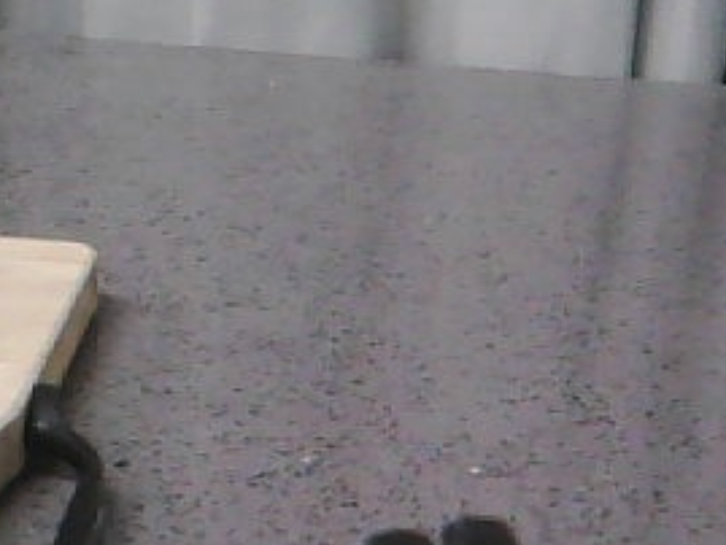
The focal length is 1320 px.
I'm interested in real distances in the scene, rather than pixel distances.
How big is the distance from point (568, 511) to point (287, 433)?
0.07 metres

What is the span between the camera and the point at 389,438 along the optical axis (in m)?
0.34

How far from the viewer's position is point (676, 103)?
2.165 ft

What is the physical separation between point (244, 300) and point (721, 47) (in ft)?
1.33

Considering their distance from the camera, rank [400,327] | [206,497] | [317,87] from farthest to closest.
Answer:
1. [317,87]
2. [400,327]
3. [206,497]

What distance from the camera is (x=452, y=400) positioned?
35.7 centimetres

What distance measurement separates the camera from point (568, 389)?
36.5 centimetres

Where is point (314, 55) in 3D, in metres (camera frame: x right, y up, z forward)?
(-0.026, 0.116, 0.706)

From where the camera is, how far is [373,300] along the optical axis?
413 mm

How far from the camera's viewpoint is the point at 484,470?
32.4 centimetres

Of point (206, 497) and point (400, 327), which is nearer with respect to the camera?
point (206, 497)

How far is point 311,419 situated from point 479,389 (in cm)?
4.9

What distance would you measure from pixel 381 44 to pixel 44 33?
0.18 metres

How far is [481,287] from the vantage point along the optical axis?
1.411 ft

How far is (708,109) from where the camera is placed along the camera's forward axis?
653mm

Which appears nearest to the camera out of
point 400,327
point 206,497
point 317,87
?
point 206,497

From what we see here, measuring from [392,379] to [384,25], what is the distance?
378mm

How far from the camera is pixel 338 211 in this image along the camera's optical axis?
48.6 centimetres

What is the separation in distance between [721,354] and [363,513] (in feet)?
0.47

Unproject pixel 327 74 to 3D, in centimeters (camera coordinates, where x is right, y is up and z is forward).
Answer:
(-1.8, 10.0, 66.9)

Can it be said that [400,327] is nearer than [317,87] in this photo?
Yes

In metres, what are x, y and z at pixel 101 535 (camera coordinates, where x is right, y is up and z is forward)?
(-0.056, -0.057, 0.291)
